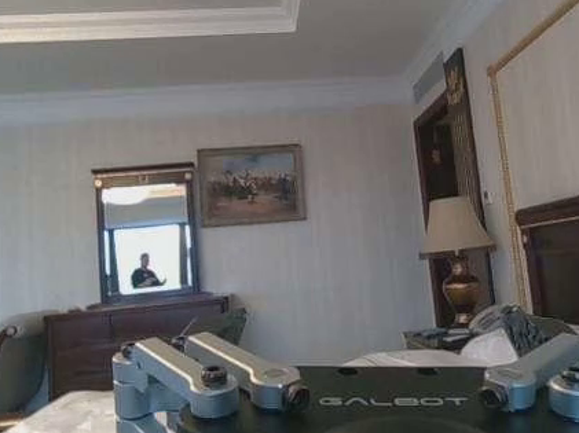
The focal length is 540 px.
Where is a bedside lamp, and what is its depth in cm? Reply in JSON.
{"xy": [454, 232], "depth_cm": 288.2}
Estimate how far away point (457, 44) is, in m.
3.373
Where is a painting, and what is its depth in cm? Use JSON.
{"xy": [249, 184], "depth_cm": 415.8}
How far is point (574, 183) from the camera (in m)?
2.221
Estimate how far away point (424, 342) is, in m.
2.703
